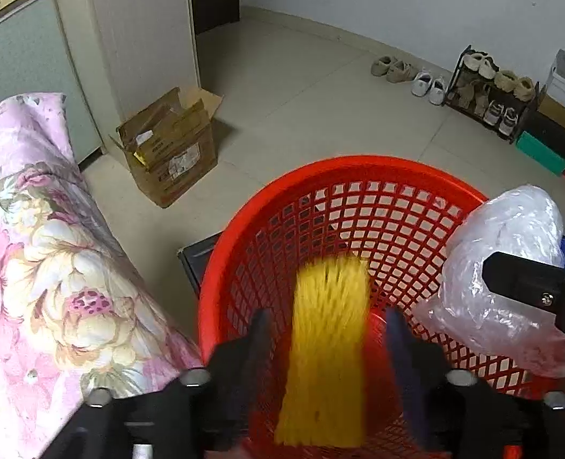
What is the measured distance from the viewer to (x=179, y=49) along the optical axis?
0.88 meters

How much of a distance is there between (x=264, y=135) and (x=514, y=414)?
1231 mm

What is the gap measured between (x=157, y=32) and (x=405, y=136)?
3.236 ft

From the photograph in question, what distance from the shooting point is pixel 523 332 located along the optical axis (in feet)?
0.37

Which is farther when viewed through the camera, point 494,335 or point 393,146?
point 393,146

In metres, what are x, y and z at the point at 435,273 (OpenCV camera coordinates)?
(0.122, 0.035, 0.243)

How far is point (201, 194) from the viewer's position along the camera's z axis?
3.444ft

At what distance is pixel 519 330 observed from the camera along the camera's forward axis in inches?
4.46

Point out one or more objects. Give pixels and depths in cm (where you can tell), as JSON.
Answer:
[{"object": "red basket", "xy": [272, 222], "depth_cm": 20.0}, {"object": "blurred yellow foam net", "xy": [329, 351]}]

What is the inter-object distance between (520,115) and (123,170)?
1.69 metres

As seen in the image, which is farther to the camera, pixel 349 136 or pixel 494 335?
pixel 349 136

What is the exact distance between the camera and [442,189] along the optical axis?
0.20m

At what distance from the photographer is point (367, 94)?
1.40m

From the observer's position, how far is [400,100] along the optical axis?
1.39 metres

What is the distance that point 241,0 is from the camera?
1.93 m

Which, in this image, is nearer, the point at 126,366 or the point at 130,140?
the point at 126,366

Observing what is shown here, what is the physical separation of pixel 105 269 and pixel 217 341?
0.07 m

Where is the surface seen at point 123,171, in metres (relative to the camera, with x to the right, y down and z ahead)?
(-0.593, -0.213, 1.114)
